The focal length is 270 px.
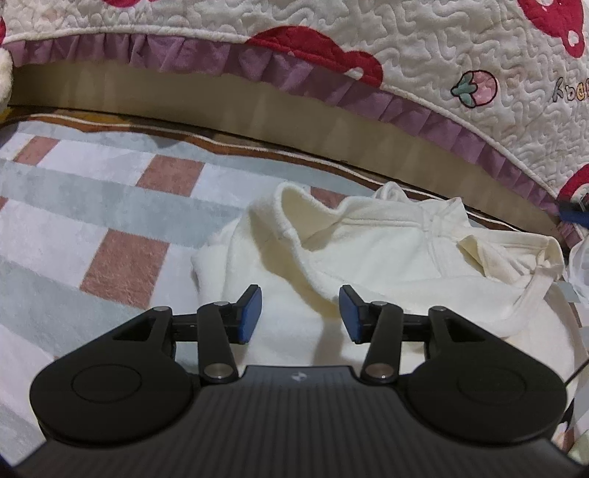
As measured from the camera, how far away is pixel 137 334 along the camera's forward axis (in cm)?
7.9

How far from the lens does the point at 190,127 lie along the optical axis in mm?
371

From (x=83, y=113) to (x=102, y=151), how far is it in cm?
15.1

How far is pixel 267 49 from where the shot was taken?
28.7 cm

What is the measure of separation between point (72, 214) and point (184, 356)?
0.194 m

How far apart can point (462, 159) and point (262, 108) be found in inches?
12.92

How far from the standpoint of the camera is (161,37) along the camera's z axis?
0.742ft

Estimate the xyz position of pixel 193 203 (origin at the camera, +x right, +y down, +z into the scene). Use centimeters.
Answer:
(-11.0, -2.7, 27.9)

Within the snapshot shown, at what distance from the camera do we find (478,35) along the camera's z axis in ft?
0.784

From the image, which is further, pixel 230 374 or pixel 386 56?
pixel 386 56

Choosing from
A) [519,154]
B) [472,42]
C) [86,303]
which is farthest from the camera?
[519,154]

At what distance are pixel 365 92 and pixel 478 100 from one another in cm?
17.7

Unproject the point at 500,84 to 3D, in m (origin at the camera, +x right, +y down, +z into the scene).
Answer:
(0.303, -0.215, 0.281)

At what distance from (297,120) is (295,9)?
161mm

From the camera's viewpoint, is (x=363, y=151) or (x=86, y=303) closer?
(x=86, y=303)

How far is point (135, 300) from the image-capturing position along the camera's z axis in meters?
0.192

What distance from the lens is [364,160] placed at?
41.2 centimetres

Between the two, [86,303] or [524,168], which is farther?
[524,168]

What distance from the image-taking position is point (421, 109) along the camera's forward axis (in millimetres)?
334

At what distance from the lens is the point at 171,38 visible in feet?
0.746

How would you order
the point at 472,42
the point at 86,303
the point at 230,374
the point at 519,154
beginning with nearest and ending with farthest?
the point at 230,374 → the point at 86,303 → the point at 472,42 → the point at 519,154

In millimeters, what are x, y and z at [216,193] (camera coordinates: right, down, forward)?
(-91, -39, 299)
